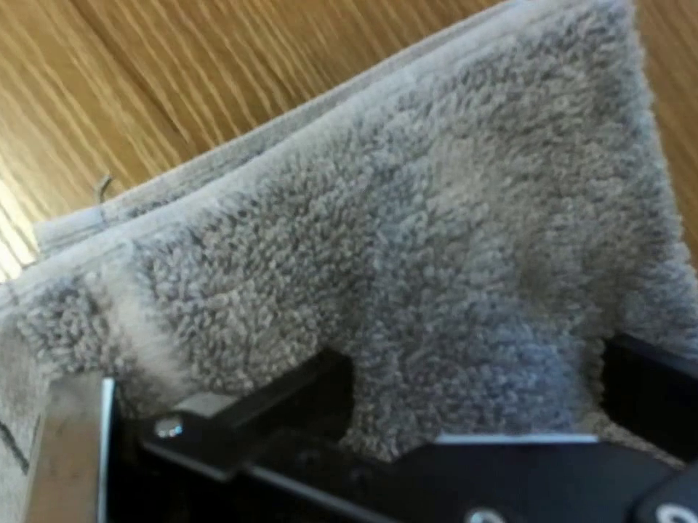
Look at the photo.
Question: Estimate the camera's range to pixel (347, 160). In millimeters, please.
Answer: 128 mm from the camera.

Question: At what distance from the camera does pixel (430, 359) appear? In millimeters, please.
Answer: Roughly 138 mm.

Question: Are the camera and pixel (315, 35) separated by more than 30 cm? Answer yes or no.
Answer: No.

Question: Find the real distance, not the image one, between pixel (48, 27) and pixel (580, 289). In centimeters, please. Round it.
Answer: The distance is about 15 cm.

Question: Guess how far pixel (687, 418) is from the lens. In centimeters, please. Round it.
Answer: I'd estimate 12 cm.

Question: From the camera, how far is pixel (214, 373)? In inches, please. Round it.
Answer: 5 in from the camera.

